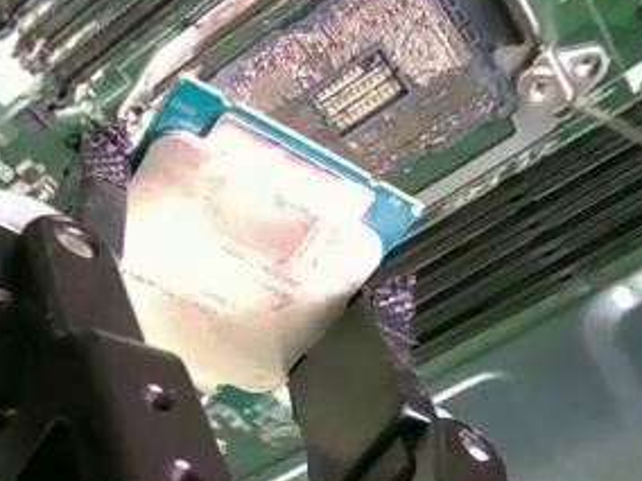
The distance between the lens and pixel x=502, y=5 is 0.221 metres.
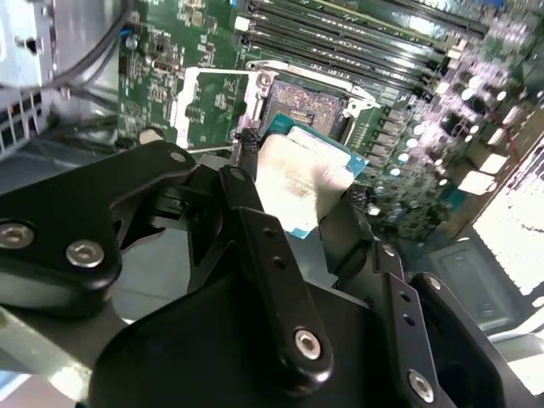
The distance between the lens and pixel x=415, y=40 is 0.232 metres.
